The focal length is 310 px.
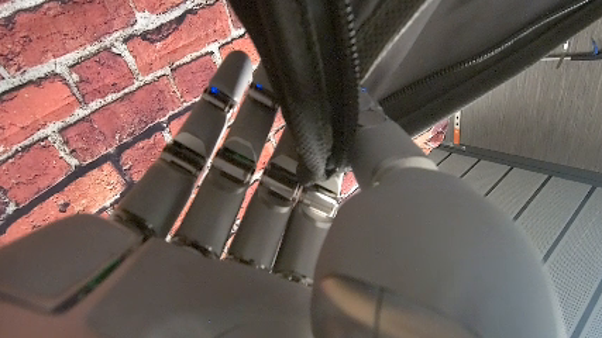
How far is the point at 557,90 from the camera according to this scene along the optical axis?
1.87m

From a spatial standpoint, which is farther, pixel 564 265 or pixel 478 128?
pixel 478 128

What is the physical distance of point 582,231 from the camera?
1.65 m

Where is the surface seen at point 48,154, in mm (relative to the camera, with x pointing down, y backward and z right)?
(-19, -440, -369)

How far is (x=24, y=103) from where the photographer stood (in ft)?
1.34

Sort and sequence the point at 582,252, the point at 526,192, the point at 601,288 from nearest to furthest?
the point at 601,288 < the point at 582,252 < the point at 526,192

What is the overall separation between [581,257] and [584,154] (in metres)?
0.67

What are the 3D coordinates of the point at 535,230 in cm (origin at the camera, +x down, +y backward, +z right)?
(30.2, -170.1, 122.0)

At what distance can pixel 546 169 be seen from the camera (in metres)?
2.08

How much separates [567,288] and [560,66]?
1094 millimetres

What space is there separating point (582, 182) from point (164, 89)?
2.37 m

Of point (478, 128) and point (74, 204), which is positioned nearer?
point (74, 204)

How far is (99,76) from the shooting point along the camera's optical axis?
0.47 metres

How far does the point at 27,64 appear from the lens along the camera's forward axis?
1.329 ft

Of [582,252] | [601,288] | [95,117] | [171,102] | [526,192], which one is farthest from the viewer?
[526,192]

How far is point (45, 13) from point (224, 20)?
26.7cm

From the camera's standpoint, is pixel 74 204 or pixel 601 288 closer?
pixel 74 204

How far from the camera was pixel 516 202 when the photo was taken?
191.5cm

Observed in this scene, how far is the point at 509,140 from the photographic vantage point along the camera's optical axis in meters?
2.21

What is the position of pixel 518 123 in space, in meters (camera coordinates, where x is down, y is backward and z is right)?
(-0.266, -2.115, 1.388)

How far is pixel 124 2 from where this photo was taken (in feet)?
1.55

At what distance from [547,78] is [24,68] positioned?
2319 mm

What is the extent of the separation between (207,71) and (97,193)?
0.27 m
